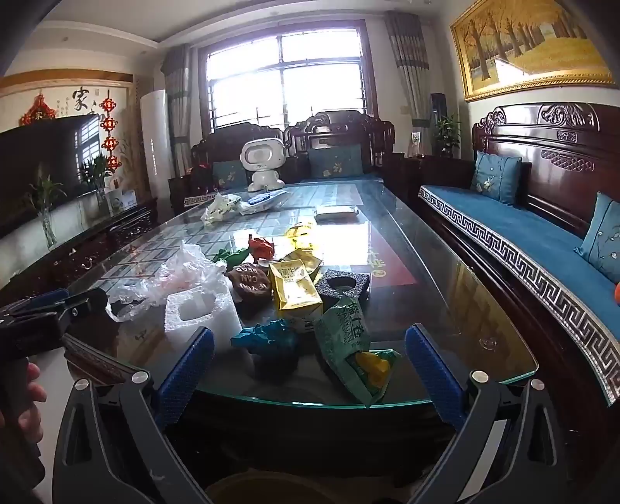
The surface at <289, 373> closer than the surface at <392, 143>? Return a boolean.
True
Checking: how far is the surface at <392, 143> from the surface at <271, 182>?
About 148.0 cm
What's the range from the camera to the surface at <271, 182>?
About 125.9 cm
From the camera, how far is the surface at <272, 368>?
About 22.2 cm
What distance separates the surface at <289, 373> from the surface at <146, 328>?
About 22.7 cm
